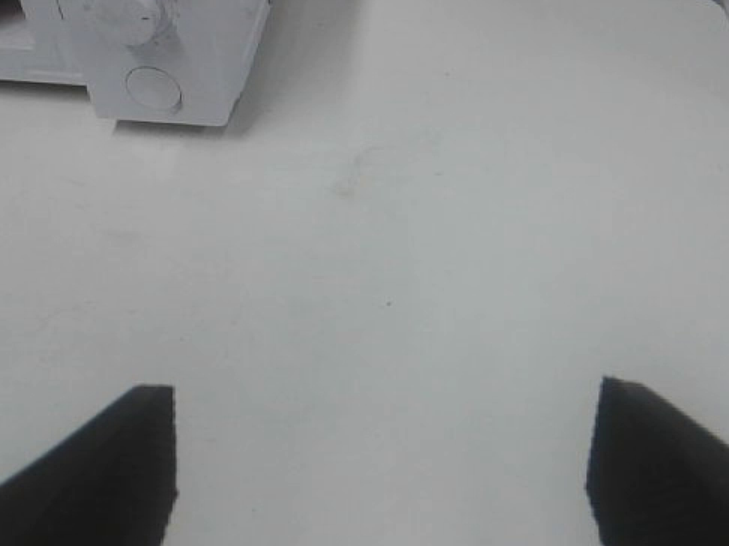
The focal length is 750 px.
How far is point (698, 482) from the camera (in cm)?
8.7
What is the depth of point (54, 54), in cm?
50.2
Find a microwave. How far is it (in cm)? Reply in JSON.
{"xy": [141, 8], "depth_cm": 43.9}
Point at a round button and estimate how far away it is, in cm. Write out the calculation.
Pixel: (152, 87)
Edges: (128, 90), (179, 90)
Apparent size = 179 - 128 = 51 px
True size ~ 3.5 cm
Distance from the camera = focal length * true size / apparent size = 750 * 3.5 / 51 = 51.5 cm
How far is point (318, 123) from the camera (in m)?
0.556
